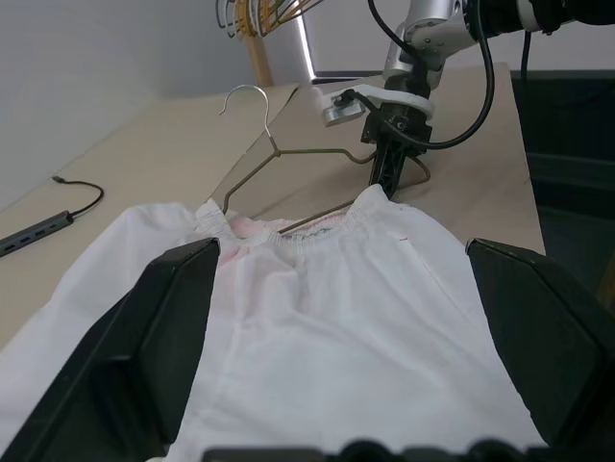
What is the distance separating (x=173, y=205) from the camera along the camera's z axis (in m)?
0.431

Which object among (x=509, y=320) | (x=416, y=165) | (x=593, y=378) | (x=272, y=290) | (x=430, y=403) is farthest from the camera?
(x=416, y=165)

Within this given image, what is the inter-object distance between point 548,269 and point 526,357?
19mm

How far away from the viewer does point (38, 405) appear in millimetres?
57

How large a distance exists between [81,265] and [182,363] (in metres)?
0.362

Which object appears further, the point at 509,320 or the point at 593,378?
the point at 509,320

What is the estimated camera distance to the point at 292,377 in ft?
0.901

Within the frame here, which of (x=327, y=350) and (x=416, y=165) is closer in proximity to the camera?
(x=327, y=350)

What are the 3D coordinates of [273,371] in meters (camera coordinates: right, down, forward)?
(-0.022, 0.104, 0.282)

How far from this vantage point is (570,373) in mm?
65

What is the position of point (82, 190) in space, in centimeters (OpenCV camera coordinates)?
(-38.3, -7.2, 65.0)

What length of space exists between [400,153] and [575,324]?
351 mm

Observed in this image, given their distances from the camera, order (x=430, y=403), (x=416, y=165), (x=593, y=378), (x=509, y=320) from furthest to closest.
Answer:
(x=416, y=165) → (x=430, y=403) → (x=509, y=320) → (x=593, y=378)

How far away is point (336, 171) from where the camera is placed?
0.493 m

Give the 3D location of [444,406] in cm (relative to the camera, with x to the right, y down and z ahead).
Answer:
(9.0, 11.2, 23.8)

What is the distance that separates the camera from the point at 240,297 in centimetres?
34.0

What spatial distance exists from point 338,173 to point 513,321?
1.366 feet

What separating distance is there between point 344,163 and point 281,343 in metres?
0.282

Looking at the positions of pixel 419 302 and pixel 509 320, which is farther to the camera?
pixel 419 302

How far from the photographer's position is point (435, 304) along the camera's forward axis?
293 mm

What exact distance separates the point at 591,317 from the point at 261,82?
878mm

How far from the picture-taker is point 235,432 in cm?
25.4

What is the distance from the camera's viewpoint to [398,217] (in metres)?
0.362
